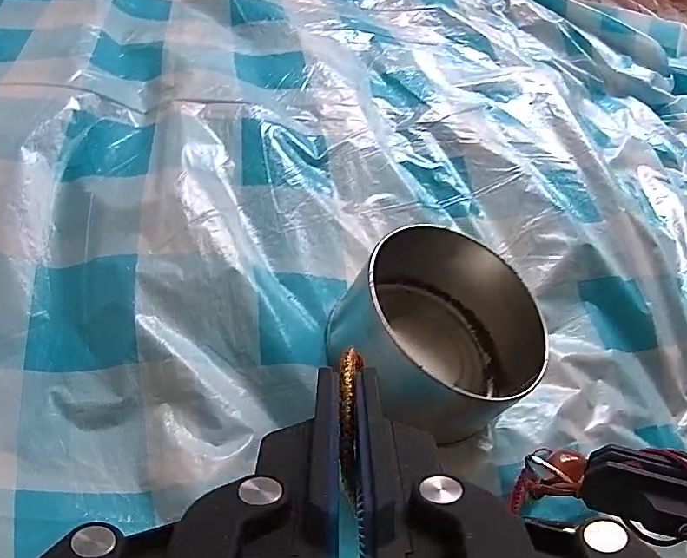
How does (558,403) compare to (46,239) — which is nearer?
(46,239)

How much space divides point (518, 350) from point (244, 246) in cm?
15.1

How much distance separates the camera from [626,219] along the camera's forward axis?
376 millimetres

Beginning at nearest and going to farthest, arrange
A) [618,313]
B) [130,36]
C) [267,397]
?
[267,397], [618,313], [130,36]

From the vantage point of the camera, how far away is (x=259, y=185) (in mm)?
297

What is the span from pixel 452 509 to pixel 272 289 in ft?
0.630

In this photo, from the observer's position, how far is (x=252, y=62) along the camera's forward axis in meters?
0.392

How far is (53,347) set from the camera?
21.5 centimetres

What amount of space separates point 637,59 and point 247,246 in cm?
70.0

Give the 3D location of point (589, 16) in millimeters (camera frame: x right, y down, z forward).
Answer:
(376, -394, 680)

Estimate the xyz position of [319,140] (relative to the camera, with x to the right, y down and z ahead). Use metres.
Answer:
(-0.016, -0.090, 0.339)

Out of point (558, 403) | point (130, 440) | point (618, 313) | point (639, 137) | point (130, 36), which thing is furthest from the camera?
point (639, 137)

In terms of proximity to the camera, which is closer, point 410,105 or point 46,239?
point 46,239

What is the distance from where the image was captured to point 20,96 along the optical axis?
0.269 metres

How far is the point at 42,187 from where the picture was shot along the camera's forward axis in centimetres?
24.7

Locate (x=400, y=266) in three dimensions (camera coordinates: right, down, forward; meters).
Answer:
(0.030, -0.006, 0.277)

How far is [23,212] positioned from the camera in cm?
23.6

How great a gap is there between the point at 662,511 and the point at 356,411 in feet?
0.365

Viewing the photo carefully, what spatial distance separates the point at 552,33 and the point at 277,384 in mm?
632

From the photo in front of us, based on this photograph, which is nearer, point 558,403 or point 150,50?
point 558,403

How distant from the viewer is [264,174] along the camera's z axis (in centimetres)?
30.3

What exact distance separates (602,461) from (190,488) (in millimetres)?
149

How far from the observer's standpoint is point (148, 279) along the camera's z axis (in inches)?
9.22
